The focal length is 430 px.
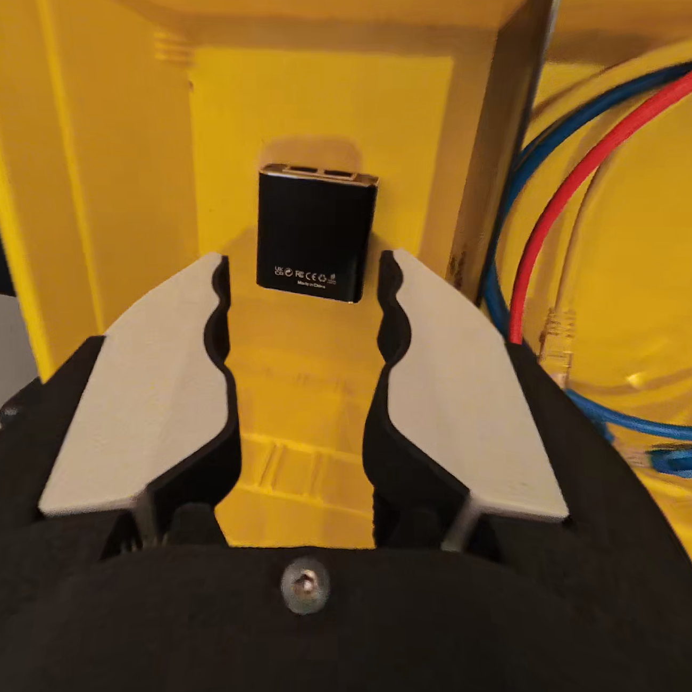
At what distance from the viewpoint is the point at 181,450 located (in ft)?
0.228

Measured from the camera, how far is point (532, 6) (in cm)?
10.8

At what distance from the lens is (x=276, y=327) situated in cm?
24.5

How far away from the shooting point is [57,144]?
0.399ft

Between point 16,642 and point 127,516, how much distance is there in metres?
0.018

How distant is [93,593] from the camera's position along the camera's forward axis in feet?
0.166

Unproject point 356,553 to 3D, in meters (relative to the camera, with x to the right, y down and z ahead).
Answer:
(0.001, 0.024, 0.057)

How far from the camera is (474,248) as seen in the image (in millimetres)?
145

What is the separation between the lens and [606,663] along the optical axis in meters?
0.052

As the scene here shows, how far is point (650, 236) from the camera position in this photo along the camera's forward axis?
0.189 meters

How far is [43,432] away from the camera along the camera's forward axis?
2.74 inches

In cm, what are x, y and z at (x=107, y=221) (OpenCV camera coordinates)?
(-9.2, -4.9, 15.2)

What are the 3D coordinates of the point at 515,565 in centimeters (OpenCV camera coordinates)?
(2.1, 2.7, 6.2)

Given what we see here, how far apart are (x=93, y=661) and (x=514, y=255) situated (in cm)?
20.0
